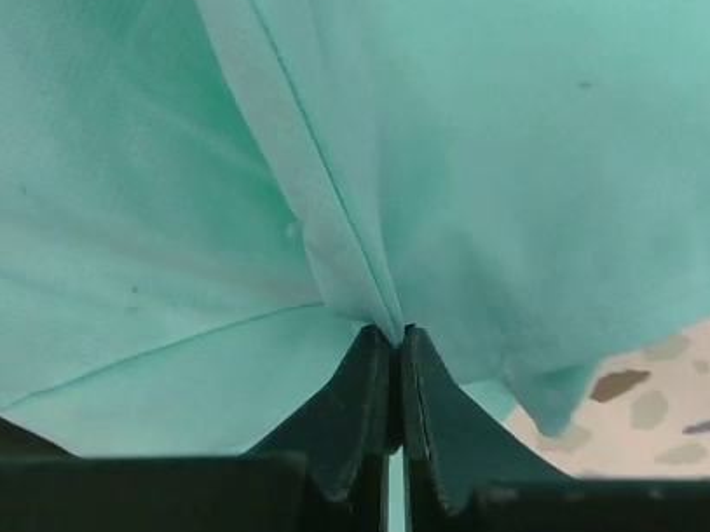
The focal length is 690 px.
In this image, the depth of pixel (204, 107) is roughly 15.8 cm.
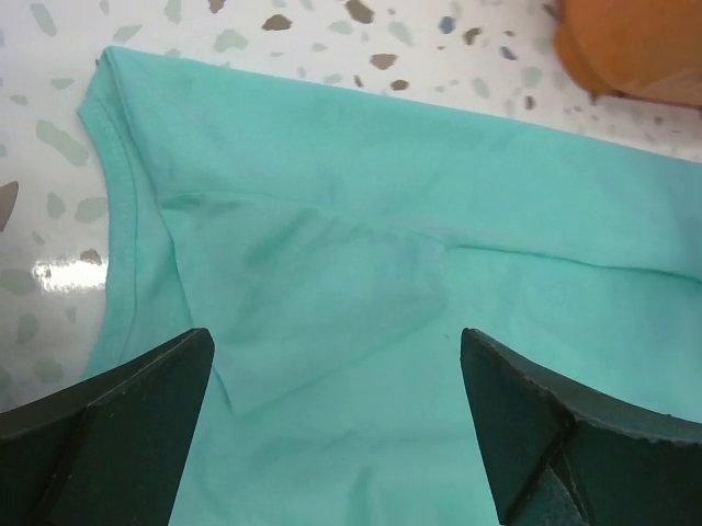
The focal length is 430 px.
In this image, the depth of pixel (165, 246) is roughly 24.8 cm.
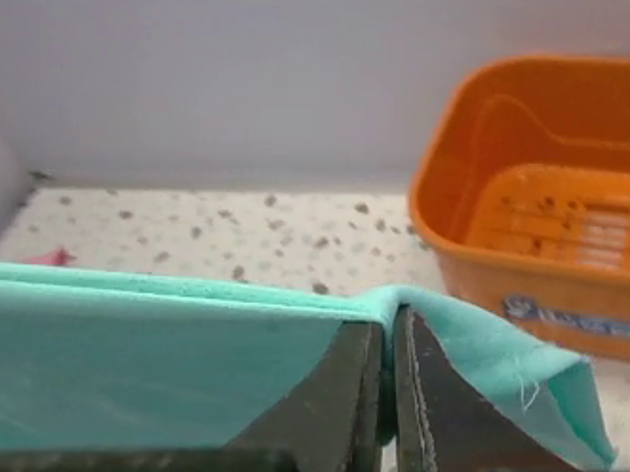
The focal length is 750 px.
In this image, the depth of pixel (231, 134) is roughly 98.3 cm.
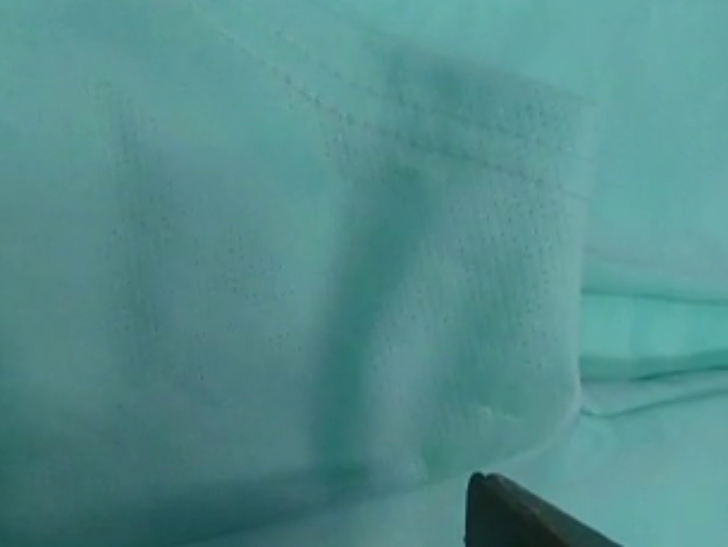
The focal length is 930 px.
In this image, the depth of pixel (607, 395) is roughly 22.4 cm.
